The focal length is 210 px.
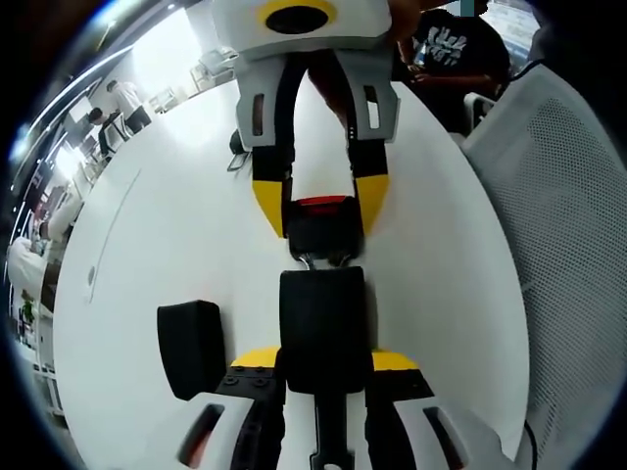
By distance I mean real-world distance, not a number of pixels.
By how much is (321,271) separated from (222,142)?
0.28m

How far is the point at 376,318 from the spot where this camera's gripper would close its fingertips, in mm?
42

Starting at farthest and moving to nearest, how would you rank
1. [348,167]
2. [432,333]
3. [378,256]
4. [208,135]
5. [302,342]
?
[208,135] → [348,167] → [378,256] → [432,333] → [302,342]

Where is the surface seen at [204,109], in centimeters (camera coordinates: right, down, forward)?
(-29.5, -34.9, 36.6)

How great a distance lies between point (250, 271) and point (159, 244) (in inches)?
5.55

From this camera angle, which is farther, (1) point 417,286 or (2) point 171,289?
(2) point 171,289

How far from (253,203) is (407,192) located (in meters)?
0.15

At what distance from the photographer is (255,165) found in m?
0.12

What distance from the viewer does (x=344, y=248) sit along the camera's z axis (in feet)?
0.47

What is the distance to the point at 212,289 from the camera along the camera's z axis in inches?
6.33

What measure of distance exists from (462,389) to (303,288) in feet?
0.47

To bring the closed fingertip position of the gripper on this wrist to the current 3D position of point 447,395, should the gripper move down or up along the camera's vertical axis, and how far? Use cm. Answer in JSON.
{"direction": "down", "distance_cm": 5.0}

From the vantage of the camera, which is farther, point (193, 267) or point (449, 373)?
point (193, 267)

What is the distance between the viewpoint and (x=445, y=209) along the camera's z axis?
6.66 inches

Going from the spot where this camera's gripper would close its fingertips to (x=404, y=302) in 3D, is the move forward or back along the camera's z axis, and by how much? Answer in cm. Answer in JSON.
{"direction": "forward", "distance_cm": 2.4}

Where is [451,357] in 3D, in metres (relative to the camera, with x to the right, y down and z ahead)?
(0.095, 0.081, 0.116)

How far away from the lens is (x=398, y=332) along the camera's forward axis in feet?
0.43

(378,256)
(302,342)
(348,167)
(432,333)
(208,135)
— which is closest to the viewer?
(302,342)

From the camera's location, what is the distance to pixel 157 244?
192mm

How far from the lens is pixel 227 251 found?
17.5cm

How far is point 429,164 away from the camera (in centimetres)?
19.5

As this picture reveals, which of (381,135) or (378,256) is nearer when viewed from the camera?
(381,135)

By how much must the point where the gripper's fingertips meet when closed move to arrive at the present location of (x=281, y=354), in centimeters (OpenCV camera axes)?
(-2.6, -0.1, -1.4)

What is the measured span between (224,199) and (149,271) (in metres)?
0.13

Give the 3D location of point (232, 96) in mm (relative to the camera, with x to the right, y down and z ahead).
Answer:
(-219, -371, 368)

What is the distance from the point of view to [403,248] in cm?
15.8

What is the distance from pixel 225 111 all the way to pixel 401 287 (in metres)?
0.45
